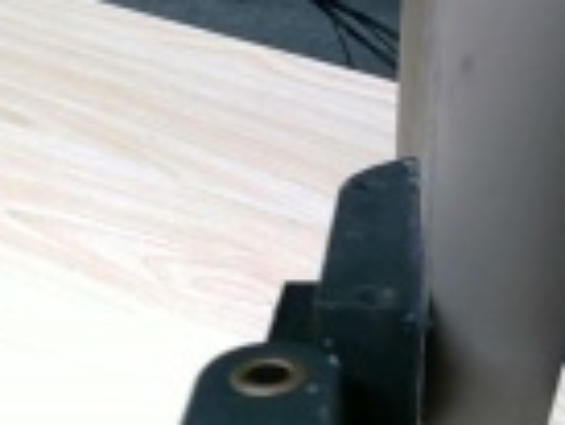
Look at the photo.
Q: Range to the surface at (385, 212) (cm)? No need to be exact. Don't use digits.
A: nine centimetres
Q: I need to know if the surface at (183, 340) is closer than 20 centimetres to the camera. Return a boolean.
A: false
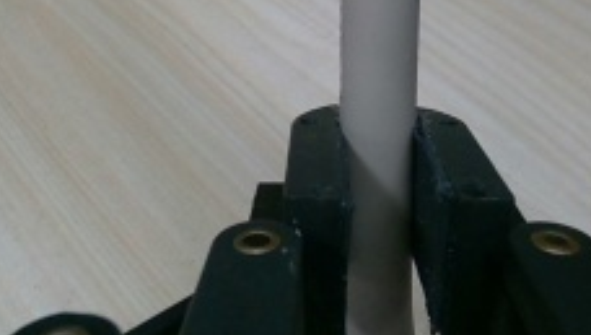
Q: Range to the spatula at (379, 3) (cm)? No need to be exact. Don't use digits.
A: eight centimetres
Q: I need to know if the surface at (213, 29) is closer than 10 centimetres to the camera. Return a boolean.
A: false
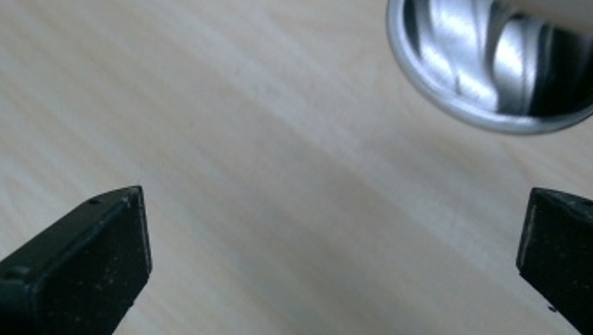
Q: Range to the surface at (181, 237) (cm)? No need to be exact. Don't use digits.
A: twenty centimetres
Q: I need to know if the surface at (404, 206) is closer than 40 centimetres to the camera. Return a boolean.
A: true
